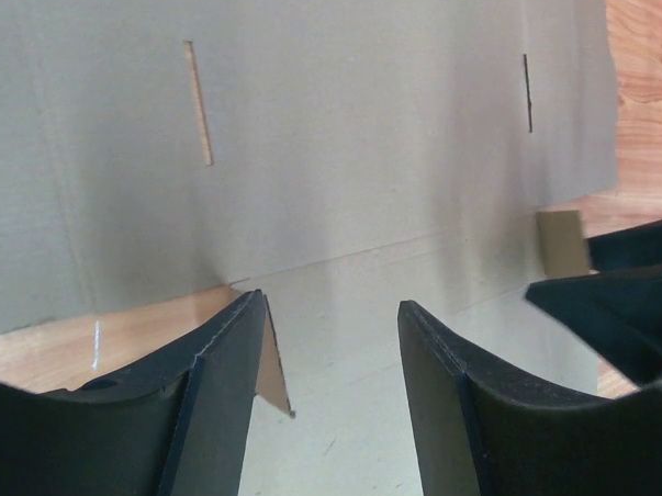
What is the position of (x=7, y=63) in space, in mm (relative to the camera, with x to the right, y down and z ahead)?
(-131, -75, 172)

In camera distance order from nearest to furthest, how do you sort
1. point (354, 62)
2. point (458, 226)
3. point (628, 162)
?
point (354, 62) < point (458, 226) < point (628, 162)

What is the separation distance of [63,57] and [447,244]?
23.9cm

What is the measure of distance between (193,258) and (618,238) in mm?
277

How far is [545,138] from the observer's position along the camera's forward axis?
34.9 centimetres

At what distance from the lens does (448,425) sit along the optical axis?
0.08 m

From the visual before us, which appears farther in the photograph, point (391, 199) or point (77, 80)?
point (391, 199)

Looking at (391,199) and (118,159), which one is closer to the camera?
(118,159)

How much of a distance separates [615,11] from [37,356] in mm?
519

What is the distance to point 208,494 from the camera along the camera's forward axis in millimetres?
88

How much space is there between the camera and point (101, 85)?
189mm

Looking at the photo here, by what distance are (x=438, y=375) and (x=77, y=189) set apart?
17.2 centimetres

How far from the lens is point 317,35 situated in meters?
0.24

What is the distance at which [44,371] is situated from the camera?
0.18 metres

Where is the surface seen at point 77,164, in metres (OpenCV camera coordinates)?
(-0.110, -0.037, 0.185)

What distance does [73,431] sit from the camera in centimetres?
4.7

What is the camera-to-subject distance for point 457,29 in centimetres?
29.6

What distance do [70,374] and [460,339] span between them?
0.559ft

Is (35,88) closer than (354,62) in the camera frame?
Yes

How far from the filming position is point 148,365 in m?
0.09

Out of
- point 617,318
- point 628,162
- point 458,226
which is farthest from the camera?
point 628,162

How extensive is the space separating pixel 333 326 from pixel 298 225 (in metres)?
0.06

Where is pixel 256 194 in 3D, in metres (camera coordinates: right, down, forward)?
(-0.039, -0.028, 0.226)
